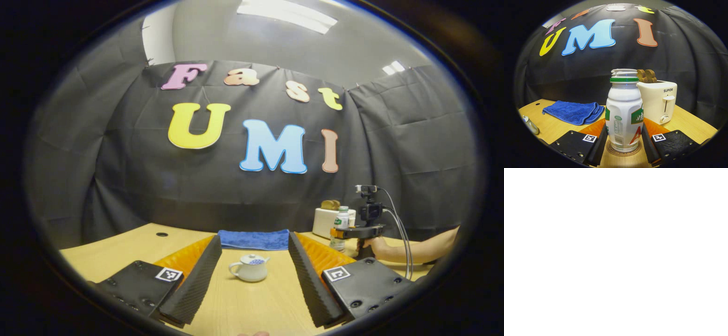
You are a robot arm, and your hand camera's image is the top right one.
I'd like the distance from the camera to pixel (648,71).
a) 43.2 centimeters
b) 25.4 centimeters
b
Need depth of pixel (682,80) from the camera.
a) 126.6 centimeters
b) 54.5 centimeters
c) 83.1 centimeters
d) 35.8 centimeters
d
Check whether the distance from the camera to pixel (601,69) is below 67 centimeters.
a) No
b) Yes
b
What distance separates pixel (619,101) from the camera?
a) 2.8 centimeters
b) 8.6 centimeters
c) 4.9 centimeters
b
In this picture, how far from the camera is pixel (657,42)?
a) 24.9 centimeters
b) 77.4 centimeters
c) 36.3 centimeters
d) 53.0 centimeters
c
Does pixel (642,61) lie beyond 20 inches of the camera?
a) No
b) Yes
a
